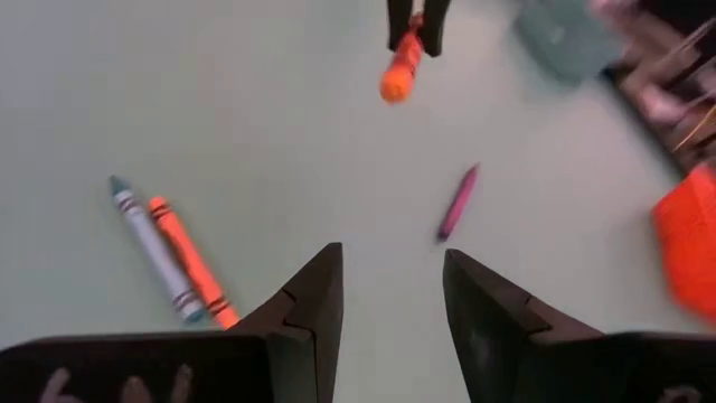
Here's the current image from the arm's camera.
To center the crayon at pixel (185, 301) on the tool axis, the gripper moves 10 cm to the left and 5 cm down.
Relative to the camera, the crayon at pixel (185, 301) sits at a depth of 17 cm.
Measured left/right from the fingertips, the orange bin at pixel (685, 212) sits 32 cm to the right.
For the fingertips to be even with the orange bin at pixel (685, 212), the arm must advance 25 cm.
